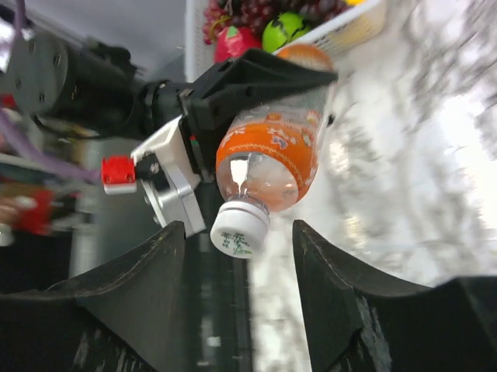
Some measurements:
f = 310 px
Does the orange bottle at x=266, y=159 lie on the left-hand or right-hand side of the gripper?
right
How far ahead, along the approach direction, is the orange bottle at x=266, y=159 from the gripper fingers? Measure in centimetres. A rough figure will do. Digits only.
5
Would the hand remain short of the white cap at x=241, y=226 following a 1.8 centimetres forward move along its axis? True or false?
false
